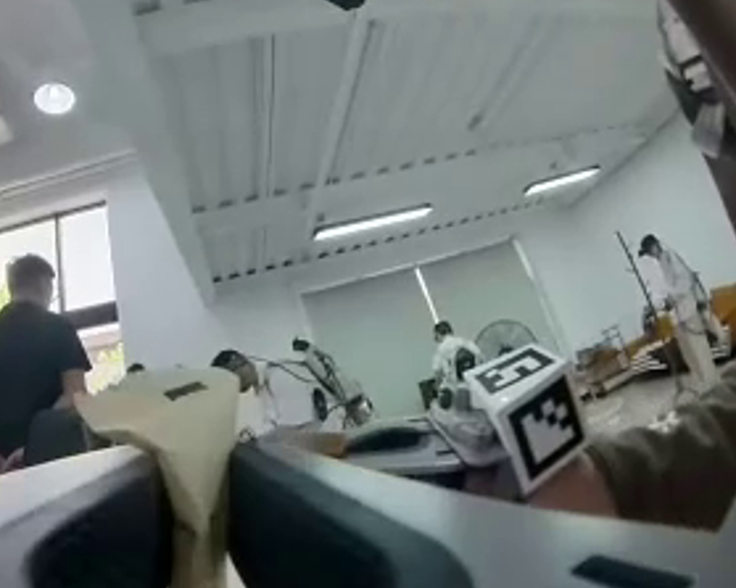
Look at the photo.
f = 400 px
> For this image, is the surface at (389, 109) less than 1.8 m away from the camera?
No
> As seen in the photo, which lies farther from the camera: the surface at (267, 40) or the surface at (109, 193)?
The surface at (109, 193)
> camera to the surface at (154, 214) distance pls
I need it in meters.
About 4.85 m
